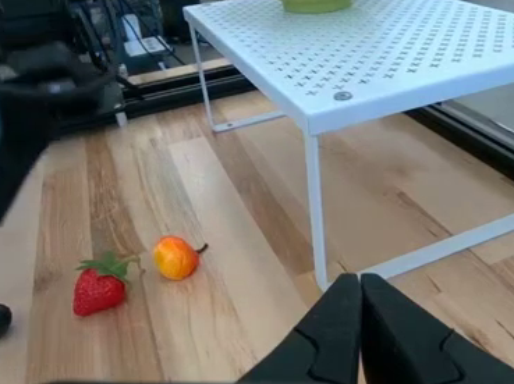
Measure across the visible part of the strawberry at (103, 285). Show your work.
Actual span ≈ 4.3 cm
Edge pixels: (98, 311), (111, 252)
Span in the image = sqrt((111 - 98)^2 + (311 - 252)^2) = 60 px
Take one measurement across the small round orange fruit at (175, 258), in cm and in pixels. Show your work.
Actual span ≈ 3.2 cm
Edge pixels: (154, 252), (197, 264)
Span in the image = sqrt((197 - 154)^2 + (264 - 252)^2) = 45 px
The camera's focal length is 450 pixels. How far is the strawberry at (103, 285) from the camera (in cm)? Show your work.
Depth = focal length * actual span / span in the image = 450 * 4.3 / 60 = 32.2 cm
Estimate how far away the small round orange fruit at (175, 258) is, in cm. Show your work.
Depth = focal length * actual span / span in the image = 450 * 3.2 / 45 = 32.0 cm
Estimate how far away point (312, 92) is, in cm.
24.7
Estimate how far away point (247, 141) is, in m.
0.51
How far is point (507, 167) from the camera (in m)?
0.42
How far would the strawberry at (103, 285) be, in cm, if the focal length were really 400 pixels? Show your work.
Depth = focal length * actual span / span in the image = 400 * 4.3 / 60 = 28.7 cm
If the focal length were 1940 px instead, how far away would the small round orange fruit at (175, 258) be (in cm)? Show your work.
Depth = focal length * actual span / span in the image = 1940 * 3.2 / 45 = 138.0 cm
